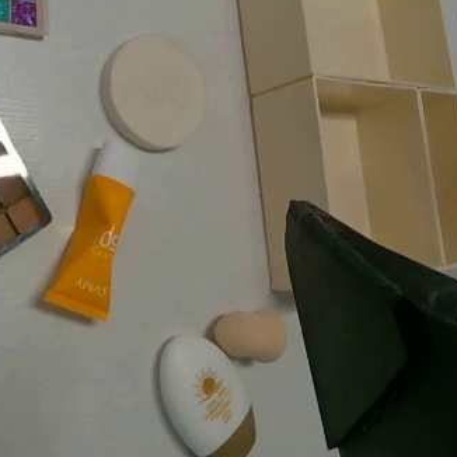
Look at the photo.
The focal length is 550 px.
(1) Ranking the objects by how close they appear to the image's bottom edge, closest first, does the orange tube rank above the round cream disc?
Solution: Yes.
(2) If this photo were printed on thin paper and viewed through the back against a light, would the peach sponge appear to the left or right of the round cream disc?
Solution: Left.
(3) Does the orange tube fall inside the left half of the frame?
Solution: Yes.
(4) If you're looking at the round cream disc in the image and want to look at the peach sponge next, which way do you shift your gaze, left or right?
Solution: Right.
(5) If the two vertical halves of the frame changed places, would the orange tube be found to the left of the centre line?
Solution: No.
